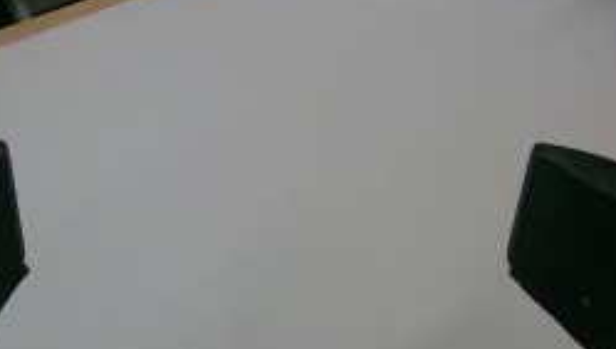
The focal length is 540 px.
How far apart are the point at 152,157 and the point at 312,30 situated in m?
0.172

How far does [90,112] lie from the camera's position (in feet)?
1.119

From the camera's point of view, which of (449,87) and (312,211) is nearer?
(312,211)

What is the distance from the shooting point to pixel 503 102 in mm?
316

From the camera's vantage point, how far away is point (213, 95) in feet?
1.135

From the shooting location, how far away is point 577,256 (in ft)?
0.294

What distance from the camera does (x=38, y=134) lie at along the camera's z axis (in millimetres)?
324

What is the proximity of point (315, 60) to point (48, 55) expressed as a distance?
222 mm

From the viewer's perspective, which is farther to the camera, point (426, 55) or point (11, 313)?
point (426, 55)

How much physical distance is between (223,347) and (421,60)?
23.6 centimetres

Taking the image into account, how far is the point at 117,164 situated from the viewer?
294 millimetres

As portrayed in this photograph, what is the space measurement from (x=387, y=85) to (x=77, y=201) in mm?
194

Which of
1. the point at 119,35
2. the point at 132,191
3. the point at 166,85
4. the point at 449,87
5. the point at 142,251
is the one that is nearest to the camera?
the point at 142,251

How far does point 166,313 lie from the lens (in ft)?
0.698

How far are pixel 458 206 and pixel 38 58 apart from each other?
1.138 ft

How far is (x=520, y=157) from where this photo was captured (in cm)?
27.9

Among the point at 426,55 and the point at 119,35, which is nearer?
the point at 426,55

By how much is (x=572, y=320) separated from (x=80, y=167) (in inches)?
10.55

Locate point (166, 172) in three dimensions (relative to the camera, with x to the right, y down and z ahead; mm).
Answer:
(-77, -1, 286)

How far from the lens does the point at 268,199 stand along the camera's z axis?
0.265m

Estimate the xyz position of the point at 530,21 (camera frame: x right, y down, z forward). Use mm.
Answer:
(148, -103, 391)

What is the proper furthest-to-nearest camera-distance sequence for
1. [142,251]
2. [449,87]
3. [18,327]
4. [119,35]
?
[119,35] → [449,87] → [142,251] → [18,327]

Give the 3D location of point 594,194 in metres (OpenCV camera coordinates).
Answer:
(0.042, 0.003, 0.086)
